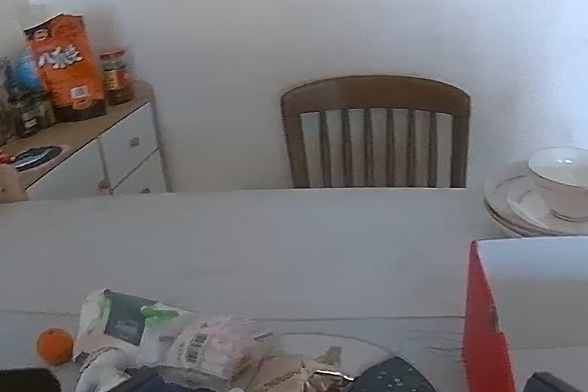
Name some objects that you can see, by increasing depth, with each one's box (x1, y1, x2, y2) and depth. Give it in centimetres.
orange fruit: [36, 328, 74, 365]; 45.9 cm
orange snack pouch: [25, 14, 106, 121]; 112.7 cm
wooden chair: [281, 75, 471, 188]; 128.9 cm

